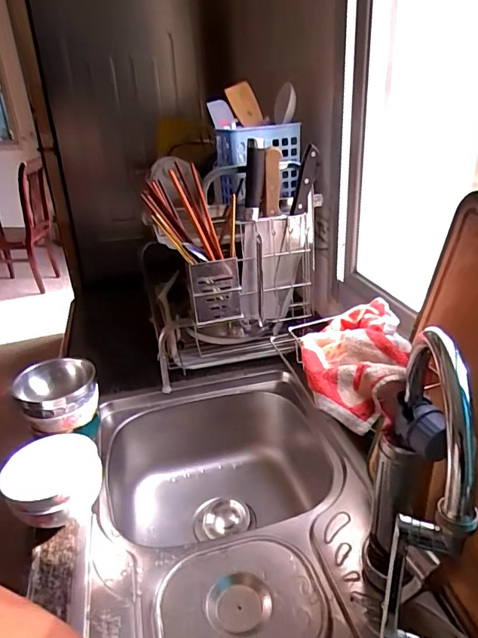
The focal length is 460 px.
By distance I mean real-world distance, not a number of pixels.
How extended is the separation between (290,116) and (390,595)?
2.333 ft

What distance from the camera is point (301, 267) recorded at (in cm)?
82.6

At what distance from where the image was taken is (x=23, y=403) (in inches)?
26.34

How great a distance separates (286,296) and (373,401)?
41.2 cm

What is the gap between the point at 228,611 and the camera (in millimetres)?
524

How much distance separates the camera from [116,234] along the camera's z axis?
4.569ft

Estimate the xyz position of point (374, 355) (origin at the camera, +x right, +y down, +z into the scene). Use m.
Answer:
(0.140, 0.038, 0.475)

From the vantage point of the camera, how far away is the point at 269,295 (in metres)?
0.815

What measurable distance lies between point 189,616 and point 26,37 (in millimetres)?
1423

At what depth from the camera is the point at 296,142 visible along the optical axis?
0.773 m

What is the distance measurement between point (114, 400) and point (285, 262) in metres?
0.413

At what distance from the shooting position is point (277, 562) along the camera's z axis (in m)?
0.571

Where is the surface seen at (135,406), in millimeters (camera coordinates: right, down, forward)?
(-199, 167, 881)

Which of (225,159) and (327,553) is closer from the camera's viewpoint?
(327,553)

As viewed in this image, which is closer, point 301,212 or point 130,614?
point 130,614

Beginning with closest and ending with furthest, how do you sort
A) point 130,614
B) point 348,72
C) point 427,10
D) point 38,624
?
1. point 38,624
2. point 130,614
3. point 348,72
4. point 427,10

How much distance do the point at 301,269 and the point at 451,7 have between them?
1.652 ft

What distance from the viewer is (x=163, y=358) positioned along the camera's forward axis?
865 mm

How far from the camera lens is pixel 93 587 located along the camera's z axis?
1.803ft

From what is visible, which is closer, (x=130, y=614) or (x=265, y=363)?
(x=130, y=614)

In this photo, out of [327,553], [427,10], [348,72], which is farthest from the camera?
[427,10]

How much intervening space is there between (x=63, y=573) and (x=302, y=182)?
0.637m

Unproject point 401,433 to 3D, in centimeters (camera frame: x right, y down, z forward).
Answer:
(15.5, 10.9, 43.8)
